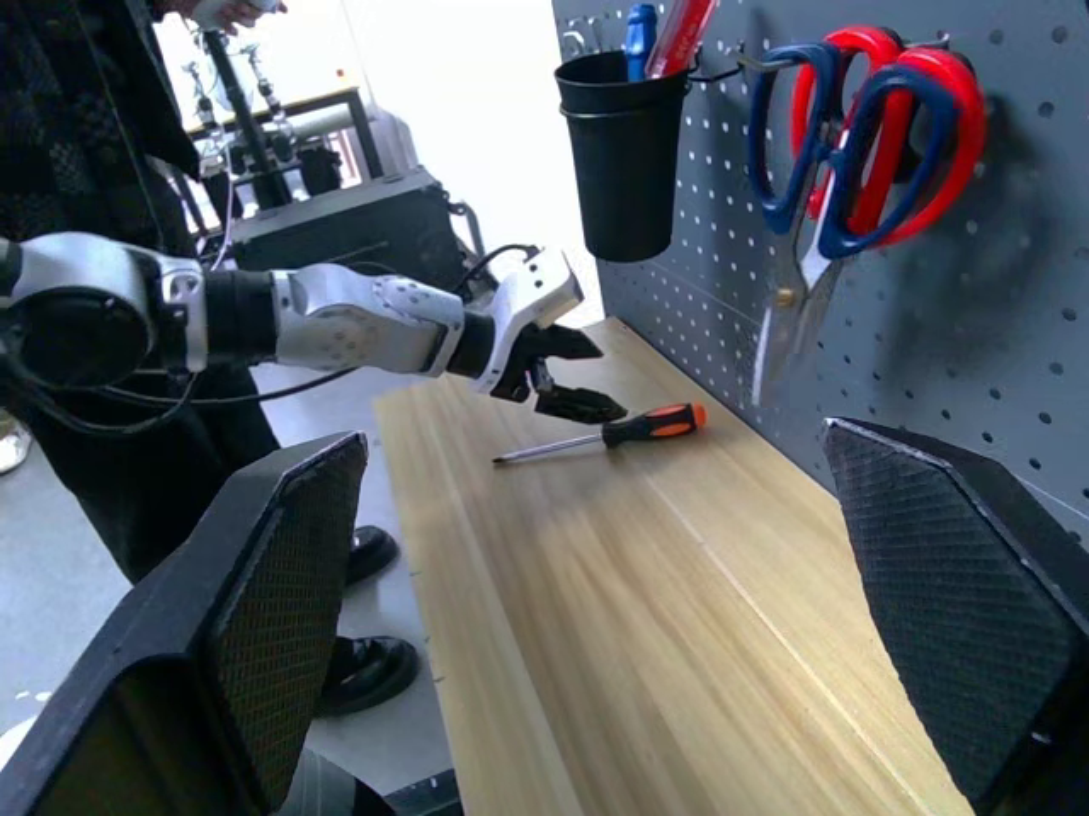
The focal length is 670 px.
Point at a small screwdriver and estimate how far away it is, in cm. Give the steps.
Pixel: (678, 420)
Opposite edges: (501, 455), (705, 415)
Size in pixels = √((705 - 501)² + (455 - 415)²) = 208 px
Actual size ≈ 17.6 cm
Distance from the camera = focal length · actual size / size in pixels = 670 · 17.6 / 208 = 56.7 cm
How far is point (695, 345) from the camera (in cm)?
59.6
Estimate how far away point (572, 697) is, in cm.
37.4
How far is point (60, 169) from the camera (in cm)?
54.5
